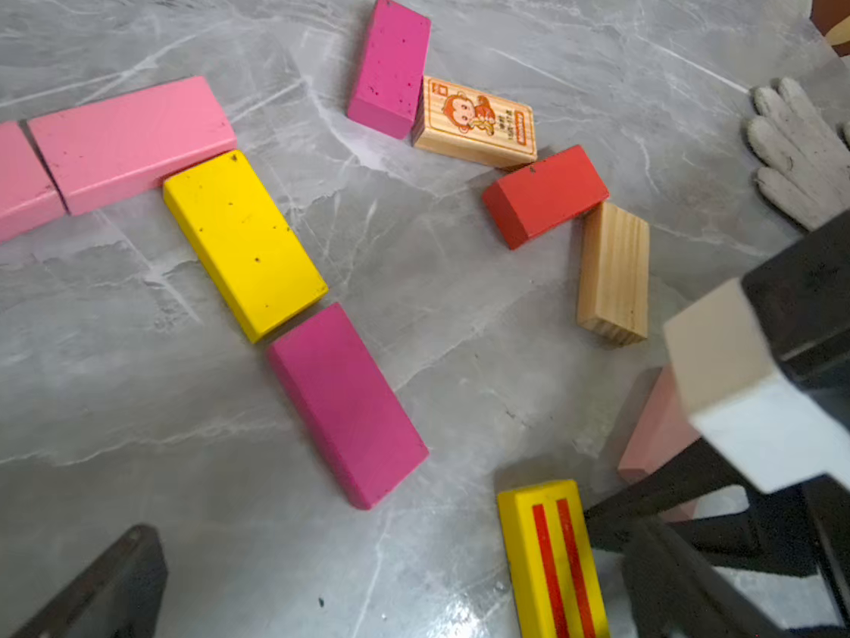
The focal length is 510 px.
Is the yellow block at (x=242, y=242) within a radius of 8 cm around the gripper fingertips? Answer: no
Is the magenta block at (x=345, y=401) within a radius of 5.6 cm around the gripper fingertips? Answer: no
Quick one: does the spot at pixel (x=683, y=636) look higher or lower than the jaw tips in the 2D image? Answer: lower
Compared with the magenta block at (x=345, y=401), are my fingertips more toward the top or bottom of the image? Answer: bottom
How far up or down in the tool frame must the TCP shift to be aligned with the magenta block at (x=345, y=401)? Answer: down: 2.8 cm
